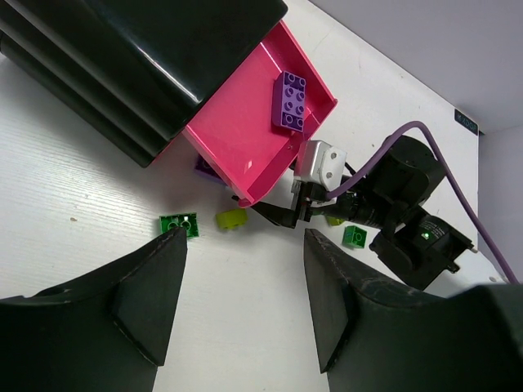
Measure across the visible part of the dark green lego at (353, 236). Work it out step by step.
Physical size ≈ 3.9 cm
Edges: (344, 235), (365, 238)
Size in pixels = √((365 − 344)² + (238 − 235)²) = 21 px
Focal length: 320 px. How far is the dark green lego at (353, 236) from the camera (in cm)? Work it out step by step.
Distance from the camera = focal length × physical size ÷ size in pixels = 320 × 3.9 ÷ 21 = 59.4 cm
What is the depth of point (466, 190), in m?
0.78
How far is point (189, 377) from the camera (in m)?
0.40
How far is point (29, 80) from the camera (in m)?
0.36
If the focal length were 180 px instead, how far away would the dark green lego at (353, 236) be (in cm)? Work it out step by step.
Distance from the camera = focal length × physical size ÷ size in pixels = 180 × 3.9 ÷ 21 = 33.4 cm
